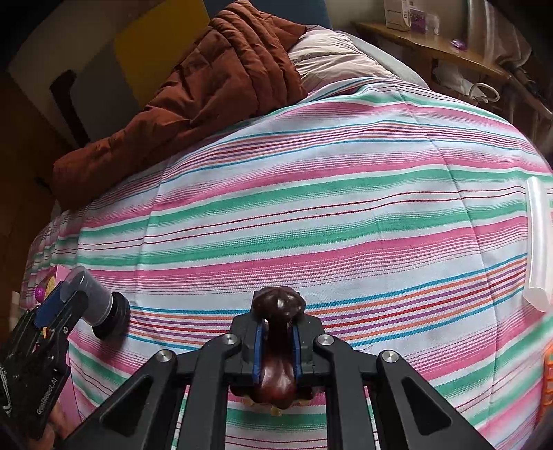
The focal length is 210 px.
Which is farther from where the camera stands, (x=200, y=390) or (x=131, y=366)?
(x=131, y=366)

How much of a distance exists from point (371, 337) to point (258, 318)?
0.080 meters

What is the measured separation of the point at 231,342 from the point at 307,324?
3.6 cm

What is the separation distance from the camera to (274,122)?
8.41 inches

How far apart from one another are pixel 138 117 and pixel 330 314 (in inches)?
12.94

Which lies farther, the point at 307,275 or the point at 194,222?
the point at 194,222

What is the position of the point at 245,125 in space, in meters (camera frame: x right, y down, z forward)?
(-0.038, -0.144, 0.234)

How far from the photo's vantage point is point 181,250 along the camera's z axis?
0.610ft

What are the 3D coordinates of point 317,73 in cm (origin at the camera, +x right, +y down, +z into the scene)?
(6.6, -26.7, 25.5)

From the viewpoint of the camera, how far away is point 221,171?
0.213 metres

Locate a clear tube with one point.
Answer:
[537, 242]

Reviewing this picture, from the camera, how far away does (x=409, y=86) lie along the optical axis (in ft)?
0.673

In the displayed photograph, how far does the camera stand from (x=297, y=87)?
24.3cm

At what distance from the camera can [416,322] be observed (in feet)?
0.378

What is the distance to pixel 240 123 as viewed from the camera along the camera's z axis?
0.240 m

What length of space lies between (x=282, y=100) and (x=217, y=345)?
288mm

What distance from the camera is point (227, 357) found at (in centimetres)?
7.2

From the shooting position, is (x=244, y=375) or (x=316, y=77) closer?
(x=244, y=375)
